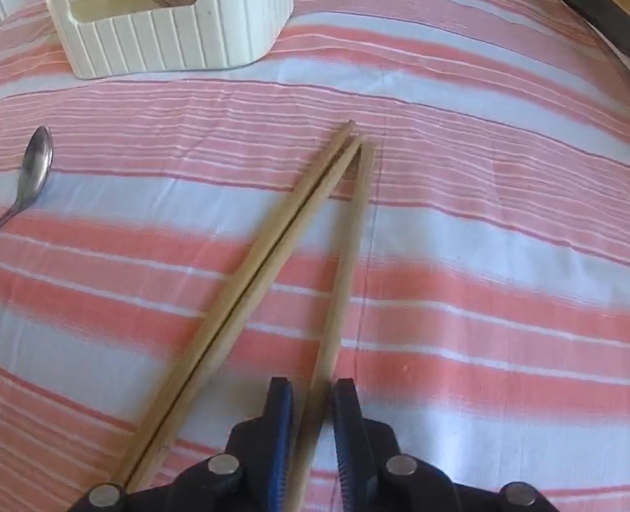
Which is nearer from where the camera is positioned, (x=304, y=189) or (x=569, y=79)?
(x=304, y=189)

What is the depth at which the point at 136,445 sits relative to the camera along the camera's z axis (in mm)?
108

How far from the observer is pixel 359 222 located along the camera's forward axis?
157mm

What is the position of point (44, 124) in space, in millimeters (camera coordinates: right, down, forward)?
(-180, -92, 204)

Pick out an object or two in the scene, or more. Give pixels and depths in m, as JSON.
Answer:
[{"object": "holder", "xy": [189, 13], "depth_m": 0.188}, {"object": "single chopstick", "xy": [349, 253], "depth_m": 0.148}, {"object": "pink-and-white striped cloth", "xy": [506, 291], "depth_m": 0.142}]

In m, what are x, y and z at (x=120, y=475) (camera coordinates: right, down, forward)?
(-0.065, 0.071, 0.102)

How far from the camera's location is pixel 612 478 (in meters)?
0.099

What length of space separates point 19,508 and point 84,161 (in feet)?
0.567

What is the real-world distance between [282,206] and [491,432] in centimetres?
11.9

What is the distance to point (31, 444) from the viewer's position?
0.345 ft

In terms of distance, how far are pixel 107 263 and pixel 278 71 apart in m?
0.149

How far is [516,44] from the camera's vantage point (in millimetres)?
262

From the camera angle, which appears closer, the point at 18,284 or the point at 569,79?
the point at 18,284

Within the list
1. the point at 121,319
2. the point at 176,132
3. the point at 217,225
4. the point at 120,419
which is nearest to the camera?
the point at 120,419

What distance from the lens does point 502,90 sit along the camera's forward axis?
0.218 meters

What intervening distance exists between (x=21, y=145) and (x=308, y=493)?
0.258 m

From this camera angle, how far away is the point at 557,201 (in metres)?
0.169

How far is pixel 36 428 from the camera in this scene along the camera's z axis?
10.9 cm
